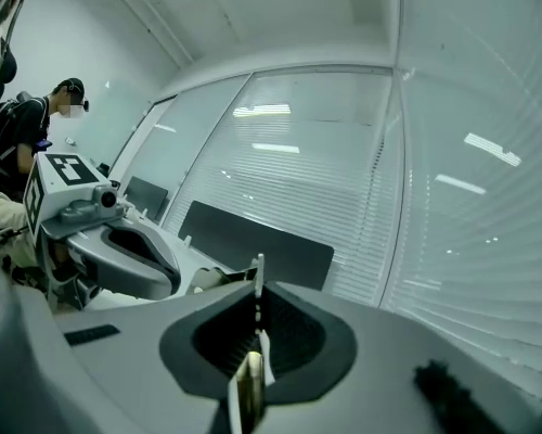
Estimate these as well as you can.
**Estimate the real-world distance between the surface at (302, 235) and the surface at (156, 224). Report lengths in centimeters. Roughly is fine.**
87

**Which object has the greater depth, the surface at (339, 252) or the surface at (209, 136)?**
surface at (209, 136)

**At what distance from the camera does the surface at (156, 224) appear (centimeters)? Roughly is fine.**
89

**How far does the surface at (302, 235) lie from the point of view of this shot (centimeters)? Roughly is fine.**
65

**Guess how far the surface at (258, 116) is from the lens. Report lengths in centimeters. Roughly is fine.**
90

